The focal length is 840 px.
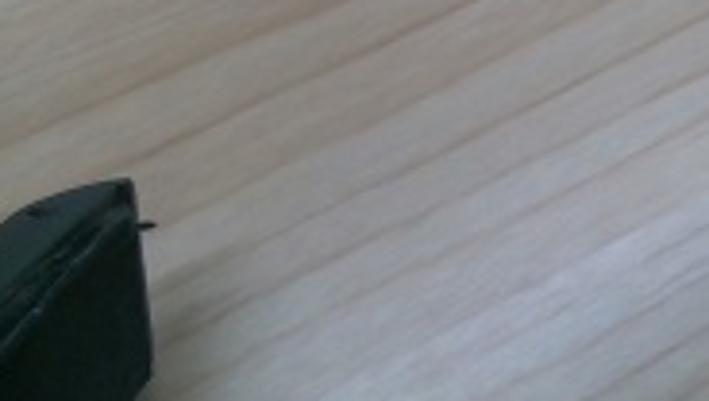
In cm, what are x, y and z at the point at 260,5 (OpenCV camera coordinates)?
(-1.4, -3.0, 12.7)

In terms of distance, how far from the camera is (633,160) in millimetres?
112

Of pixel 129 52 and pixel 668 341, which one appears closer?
pixel 668 341

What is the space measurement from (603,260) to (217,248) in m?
0.050

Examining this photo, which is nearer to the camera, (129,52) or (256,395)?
(256,395)

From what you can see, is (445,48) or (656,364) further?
(445,48)

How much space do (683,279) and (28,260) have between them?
77 millimetres

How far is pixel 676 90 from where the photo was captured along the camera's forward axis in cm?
11.6

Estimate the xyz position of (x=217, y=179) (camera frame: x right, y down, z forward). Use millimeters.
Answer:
(-18, -3, 115)

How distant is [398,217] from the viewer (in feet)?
0.363

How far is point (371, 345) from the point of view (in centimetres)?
10.4

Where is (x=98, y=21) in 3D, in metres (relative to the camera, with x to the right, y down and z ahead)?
(-0.038, -0.027, 0.127)

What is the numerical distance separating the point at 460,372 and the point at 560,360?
0.012 metres

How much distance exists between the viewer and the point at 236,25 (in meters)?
0.126

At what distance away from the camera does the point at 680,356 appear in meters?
0.100

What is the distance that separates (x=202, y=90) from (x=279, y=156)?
0.62 inches

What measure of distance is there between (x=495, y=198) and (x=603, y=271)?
0.017 metres

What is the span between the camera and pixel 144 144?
0.387 feet

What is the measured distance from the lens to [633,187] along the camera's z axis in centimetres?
11.0

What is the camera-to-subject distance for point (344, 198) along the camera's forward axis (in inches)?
4.43

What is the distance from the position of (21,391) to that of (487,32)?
81 millimetres
